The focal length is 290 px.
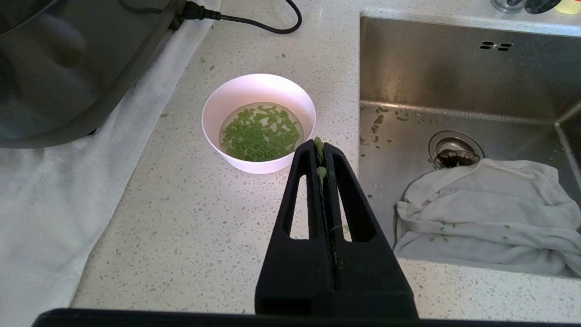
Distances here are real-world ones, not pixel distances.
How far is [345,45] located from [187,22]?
0.771 feet

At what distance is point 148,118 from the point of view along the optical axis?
1.178 feet

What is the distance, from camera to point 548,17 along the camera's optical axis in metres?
0.422

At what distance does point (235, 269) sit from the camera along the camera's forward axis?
277 mm

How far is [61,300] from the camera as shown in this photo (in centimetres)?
26.1

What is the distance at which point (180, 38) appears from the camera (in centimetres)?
41.2

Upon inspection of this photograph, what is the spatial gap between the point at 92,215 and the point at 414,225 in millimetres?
397

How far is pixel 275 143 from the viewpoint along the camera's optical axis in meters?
0.328

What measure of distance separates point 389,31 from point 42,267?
0.521 metres

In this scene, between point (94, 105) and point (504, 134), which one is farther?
point (504, 134)

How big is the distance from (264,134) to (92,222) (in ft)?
0.656

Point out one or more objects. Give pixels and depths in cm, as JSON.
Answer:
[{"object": "bowl", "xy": [254, 84], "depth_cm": 32.4}]

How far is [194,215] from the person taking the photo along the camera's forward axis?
0.998 feet

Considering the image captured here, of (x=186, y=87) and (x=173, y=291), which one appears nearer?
(x=173, y=291)

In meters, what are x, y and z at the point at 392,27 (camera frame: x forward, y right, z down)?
(0.441, 0.152, -0.207)

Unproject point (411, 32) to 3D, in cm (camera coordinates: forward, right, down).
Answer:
(44.2, 18.2, -20.0)

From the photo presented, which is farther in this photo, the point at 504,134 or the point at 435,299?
the point at 504,134

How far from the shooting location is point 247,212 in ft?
1.004
